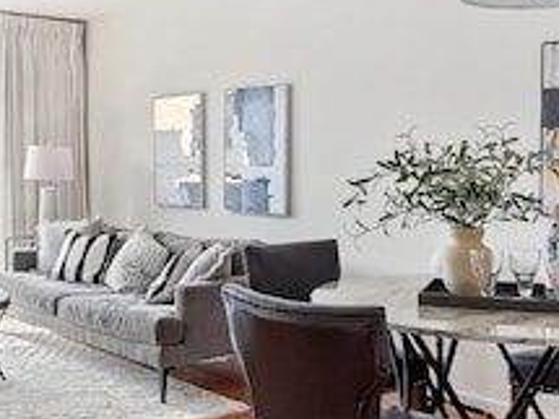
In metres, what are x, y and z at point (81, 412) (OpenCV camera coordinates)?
(-1.00, 1.02, 4.08)

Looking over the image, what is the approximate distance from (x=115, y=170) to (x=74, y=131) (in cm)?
56

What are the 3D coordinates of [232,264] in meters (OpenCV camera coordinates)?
(-0.28, 0.31, 4.67)

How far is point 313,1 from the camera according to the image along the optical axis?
5.07 metres

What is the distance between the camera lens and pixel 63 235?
6.10 m

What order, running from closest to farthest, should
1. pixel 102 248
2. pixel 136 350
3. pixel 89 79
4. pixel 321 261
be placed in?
1. pixel 321 261
2. pixel 136 350
3. pixel 102 248
4. pixel 89 79

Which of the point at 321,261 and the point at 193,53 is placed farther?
the point at 193,53

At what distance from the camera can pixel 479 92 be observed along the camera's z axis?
422cm

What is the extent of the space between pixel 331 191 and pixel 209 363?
1.26m

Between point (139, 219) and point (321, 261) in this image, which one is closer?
point (321, 261)

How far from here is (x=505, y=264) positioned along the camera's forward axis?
2.85 meters

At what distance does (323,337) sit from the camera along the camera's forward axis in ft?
6.49

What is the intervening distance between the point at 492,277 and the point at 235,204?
10.1ft

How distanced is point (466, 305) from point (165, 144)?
160 inches

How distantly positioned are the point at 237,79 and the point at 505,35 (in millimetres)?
2045

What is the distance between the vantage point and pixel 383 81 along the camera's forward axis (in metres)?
4.67

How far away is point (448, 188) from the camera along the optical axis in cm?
264

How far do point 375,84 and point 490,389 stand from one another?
5.67 feet

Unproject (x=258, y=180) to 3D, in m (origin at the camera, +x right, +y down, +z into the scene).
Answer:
(-0.16, -0.19, 5.43)

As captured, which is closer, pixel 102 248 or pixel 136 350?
pixel 136 350

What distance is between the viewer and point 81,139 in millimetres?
7094

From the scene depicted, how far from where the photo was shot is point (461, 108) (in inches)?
169

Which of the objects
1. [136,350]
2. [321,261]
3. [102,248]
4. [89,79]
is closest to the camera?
[321,261]
